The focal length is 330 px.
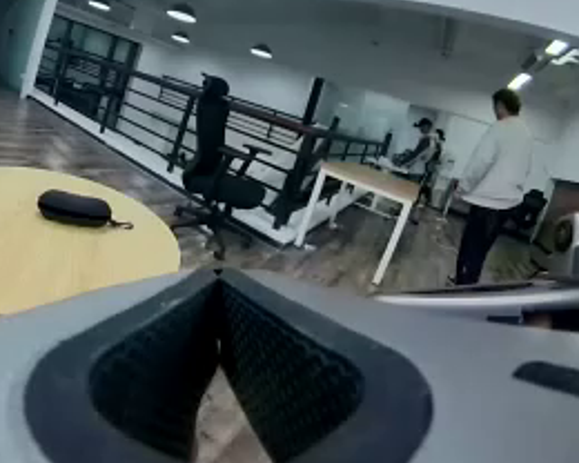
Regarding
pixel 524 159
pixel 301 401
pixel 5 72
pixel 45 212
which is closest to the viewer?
pixel 301 401

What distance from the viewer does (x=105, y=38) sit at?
13.004 feet

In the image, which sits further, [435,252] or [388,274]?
[435,252]

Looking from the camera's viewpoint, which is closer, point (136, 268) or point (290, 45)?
point (136, 268)

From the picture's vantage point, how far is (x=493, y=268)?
13.389 ft

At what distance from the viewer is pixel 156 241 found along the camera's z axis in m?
0.737

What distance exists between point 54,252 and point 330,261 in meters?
2.551

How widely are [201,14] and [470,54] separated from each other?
428.5 centimetres

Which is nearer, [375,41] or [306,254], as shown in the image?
[306,254]

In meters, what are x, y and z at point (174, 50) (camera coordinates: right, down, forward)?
(-1.703, -2.689, 4.349)

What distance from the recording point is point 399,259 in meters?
3.552

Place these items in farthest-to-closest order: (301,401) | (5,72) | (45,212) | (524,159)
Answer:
1. (5,72)
2. (524,159)
3. (45,212)
4. (301,401)

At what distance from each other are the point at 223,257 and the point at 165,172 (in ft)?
4.747

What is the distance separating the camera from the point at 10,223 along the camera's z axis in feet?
1.721

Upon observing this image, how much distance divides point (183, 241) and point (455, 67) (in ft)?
15.928

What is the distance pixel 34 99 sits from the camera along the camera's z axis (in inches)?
156.09

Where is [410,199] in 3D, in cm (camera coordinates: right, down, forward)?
(93.1, -21.3, 263.5)

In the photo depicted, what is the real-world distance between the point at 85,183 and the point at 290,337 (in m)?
0.927

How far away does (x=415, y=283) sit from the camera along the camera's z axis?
308.3cm

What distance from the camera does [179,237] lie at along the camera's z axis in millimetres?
2335

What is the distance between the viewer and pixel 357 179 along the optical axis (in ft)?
8.973

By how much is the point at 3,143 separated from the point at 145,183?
1419 mm

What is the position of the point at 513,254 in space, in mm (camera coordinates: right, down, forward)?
(3245, 519, 4872)
